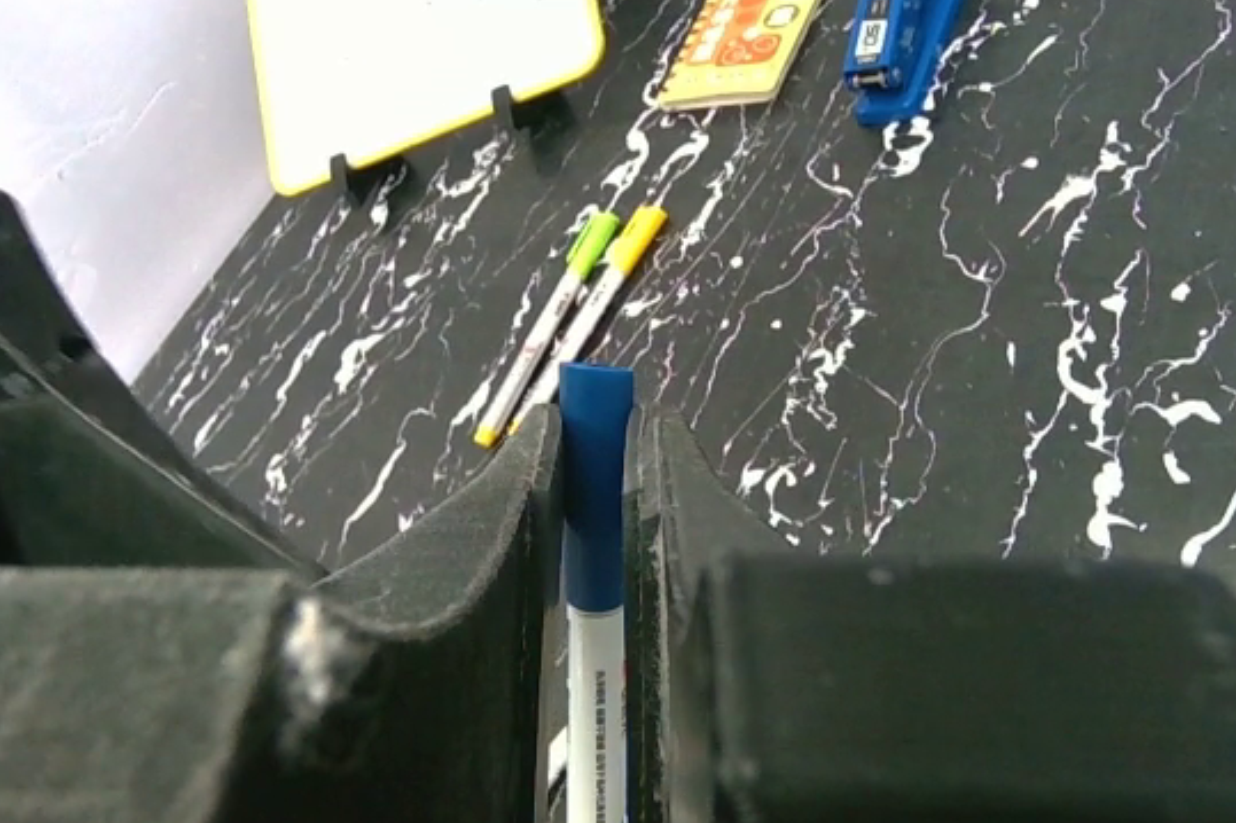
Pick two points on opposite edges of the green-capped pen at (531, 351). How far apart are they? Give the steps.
Real size ≈ 14.1 cm
Opposite edges: (481, 445), (607, 213)
Apparent size = √((607 - 481)² + (445 - 213)²) = 264 px
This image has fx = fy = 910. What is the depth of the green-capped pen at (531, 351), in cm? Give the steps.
Depth = focal length × real size / apparent size = 910 × 14.1 / 264 = 48.6 cm
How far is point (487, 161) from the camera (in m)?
0.61
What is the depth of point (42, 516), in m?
0.18
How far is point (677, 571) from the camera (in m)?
0.08
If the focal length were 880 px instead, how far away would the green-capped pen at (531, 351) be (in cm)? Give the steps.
Depth = focal length × real size / apparent size = 880 × 14.1 / 264 = 47.0 cm
